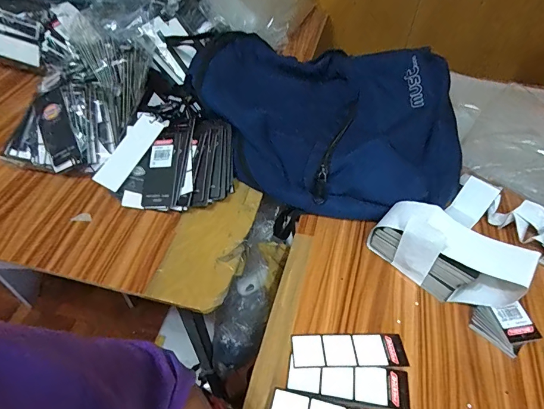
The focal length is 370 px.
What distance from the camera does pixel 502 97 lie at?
2.298ft

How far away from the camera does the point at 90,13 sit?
680mm

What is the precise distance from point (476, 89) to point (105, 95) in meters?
0.679

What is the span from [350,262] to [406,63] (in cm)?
34.6

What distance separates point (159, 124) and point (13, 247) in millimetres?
249

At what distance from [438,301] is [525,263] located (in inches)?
4.07

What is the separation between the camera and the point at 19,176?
21.48 inches

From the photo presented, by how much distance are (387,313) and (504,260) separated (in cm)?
13.3

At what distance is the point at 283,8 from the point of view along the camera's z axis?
0.829 meters

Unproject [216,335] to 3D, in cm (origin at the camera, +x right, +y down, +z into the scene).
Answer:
(-9.3, 22.1, 61.7)

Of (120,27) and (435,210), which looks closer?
(435,210)

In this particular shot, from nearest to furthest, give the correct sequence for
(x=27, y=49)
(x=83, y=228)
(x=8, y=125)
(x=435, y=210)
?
(x=435, y=210)
(x=83, y=228)
(x=8, y=125)
(x=27, y=49)

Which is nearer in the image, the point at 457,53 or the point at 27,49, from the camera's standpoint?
the point at 27,49

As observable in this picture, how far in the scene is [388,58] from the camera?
618mm

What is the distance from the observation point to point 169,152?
0.522 metres

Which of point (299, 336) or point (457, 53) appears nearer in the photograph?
point (299, 336)

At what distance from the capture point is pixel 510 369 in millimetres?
382

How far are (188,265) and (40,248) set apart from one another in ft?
0.636

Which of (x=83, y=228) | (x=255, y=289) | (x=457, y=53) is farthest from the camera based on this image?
(x=457, y=53)

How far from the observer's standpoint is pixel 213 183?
51.5 cm

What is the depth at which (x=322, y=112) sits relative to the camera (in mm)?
584

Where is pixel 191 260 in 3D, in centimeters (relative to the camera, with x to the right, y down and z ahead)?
(-10.1, 7.0, 46.2)

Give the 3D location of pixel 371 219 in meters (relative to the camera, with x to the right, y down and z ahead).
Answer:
(0.135, 0.020, 0.500)
